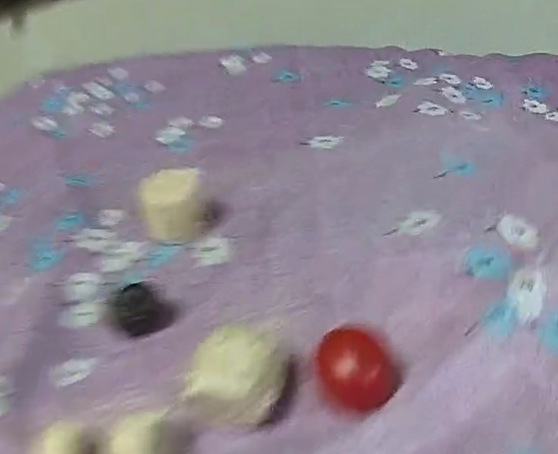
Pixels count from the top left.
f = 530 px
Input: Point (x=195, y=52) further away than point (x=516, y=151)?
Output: Yes
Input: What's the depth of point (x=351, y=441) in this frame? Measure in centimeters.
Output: About 16.1 cm
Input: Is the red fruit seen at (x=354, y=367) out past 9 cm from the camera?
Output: Yes
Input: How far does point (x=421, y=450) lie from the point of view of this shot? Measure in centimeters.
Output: About 15.4 cm
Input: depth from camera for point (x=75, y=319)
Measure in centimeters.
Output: About 23.7 cm
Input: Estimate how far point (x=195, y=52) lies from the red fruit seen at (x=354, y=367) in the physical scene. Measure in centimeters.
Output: About 51.3 cm
